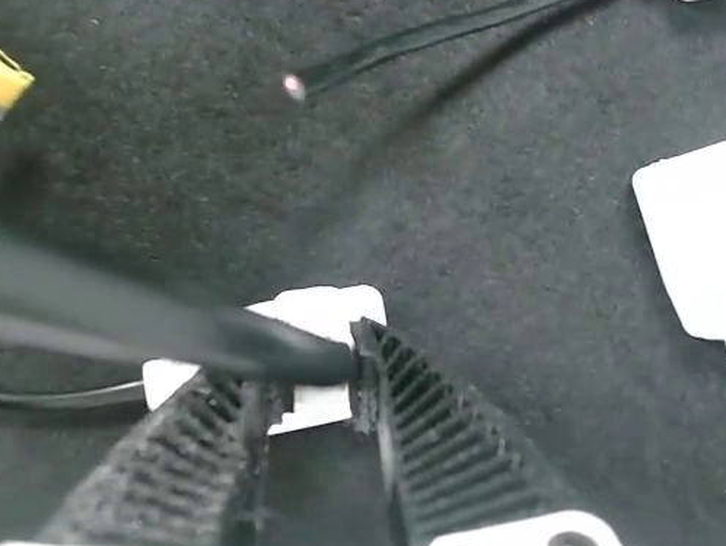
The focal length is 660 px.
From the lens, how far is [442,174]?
179mm

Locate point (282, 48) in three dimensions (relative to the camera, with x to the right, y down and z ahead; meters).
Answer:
(-0.022, -0.060, 0.177)

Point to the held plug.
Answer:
(324, 313)

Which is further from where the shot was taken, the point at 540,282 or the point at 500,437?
the point at 540,282

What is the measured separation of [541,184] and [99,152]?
117 mm

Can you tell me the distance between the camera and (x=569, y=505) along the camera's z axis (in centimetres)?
8.6

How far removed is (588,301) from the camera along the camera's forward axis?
180 millimetres

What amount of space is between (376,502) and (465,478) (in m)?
0.083

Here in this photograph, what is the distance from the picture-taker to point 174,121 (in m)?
0.171

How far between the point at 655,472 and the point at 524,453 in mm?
104

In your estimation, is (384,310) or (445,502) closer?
(445,502)

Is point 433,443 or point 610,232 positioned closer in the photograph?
point 433,443

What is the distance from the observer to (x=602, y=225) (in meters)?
0.183

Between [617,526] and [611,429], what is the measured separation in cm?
2.4

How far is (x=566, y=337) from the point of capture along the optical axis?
179mm

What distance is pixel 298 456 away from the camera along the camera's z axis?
0.166 m

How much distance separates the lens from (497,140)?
0.182m

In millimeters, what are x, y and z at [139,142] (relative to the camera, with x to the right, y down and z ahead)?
(-57, -34, 170)
